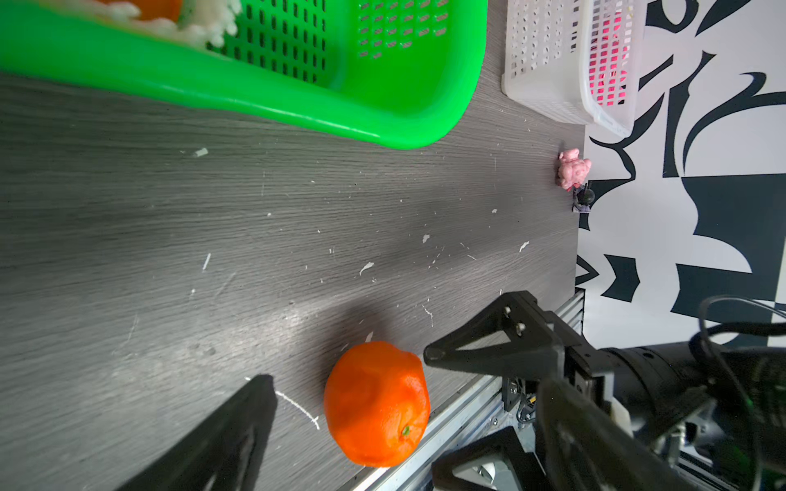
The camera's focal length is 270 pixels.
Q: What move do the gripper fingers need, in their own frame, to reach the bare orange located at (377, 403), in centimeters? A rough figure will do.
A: 1 cm left, 8 cm down, 5 cm forward
